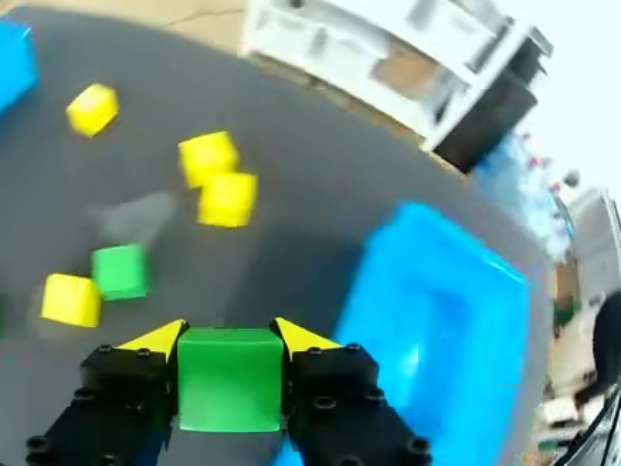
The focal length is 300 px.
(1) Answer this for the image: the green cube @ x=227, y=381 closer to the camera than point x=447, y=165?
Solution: yes
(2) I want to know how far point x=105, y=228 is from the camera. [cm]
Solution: That's 19.4 cm.
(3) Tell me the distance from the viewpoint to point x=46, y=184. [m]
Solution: About 0.184 m from the camera.
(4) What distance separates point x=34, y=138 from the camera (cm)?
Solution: The camera is 19.1 cm from point x=34, y=138.
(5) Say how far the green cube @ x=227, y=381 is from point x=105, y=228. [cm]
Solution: Looks like 18.1 cm.
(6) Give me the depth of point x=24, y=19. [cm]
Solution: Close to 24.1 cm.
